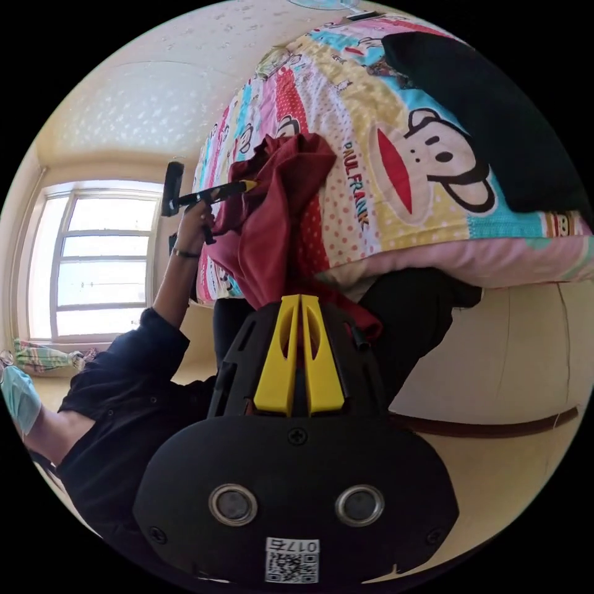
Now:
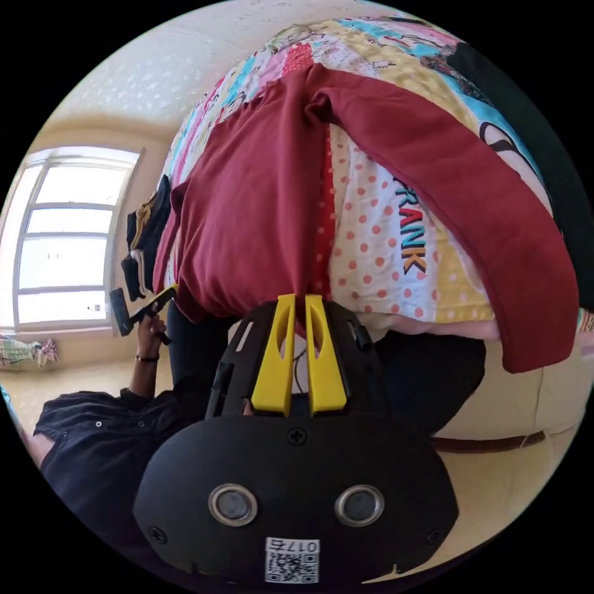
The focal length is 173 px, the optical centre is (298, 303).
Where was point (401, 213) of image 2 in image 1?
[356, 197]
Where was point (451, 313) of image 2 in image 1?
[396, 245]
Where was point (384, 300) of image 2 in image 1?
[357, 250]
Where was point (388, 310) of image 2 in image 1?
[360, 255]
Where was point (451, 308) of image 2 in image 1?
[395, 242]
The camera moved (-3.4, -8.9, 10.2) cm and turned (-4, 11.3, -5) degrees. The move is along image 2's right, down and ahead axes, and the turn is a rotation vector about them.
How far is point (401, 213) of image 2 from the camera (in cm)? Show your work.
Match in image 1: (356, 197)
Lens distortion: too large to triangulate
Depth: about 12.7 cm
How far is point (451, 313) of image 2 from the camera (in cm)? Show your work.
Match in image 1: (396, 245)
Lens distortion: too large to triangulate
Depth: about 11.2 cm
